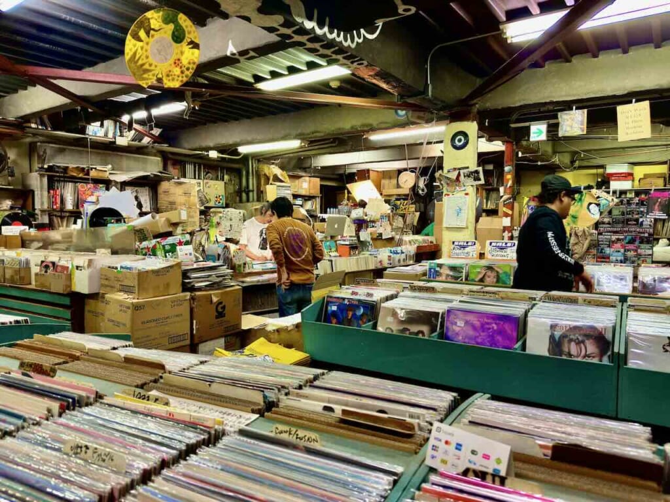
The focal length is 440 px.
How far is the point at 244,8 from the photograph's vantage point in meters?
2.75

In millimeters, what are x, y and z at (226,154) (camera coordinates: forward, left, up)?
(9648, 2371, 2101)

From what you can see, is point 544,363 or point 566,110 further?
point 566,110

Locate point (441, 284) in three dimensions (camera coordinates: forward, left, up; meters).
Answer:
(2.63, -0.63, -0.20)

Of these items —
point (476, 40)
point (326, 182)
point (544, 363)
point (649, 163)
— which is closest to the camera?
point (544, 363)

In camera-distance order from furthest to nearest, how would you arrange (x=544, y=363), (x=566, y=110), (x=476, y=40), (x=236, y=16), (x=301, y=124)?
(x=301, y=124) > (x=566, y=110) > (x=476, y=40) > (x=236, y=16) > (x=544, y=363)

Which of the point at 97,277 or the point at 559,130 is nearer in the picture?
the point at 97,277

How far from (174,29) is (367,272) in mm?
3767

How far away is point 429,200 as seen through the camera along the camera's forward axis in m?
12.3

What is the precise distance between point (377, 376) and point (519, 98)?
187 inches

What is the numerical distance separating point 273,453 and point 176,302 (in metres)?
2.38

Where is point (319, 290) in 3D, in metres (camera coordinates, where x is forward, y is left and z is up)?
(2.49, 0.09, -0.22)

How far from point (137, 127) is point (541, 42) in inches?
271

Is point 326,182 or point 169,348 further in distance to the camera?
point 326,182

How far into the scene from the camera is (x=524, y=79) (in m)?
5.39

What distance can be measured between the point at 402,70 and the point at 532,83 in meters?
1.99

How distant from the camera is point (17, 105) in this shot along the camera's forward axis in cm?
632

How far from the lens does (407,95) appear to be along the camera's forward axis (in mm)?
4914

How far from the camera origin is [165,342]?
3027 mm

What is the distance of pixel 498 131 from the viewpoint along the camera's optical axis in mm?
7188

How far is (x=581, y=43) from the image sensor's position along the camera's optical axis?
470cm

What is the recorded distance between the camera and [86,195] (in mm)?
7414

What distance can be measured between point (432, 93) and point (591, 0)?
2220 millimetres
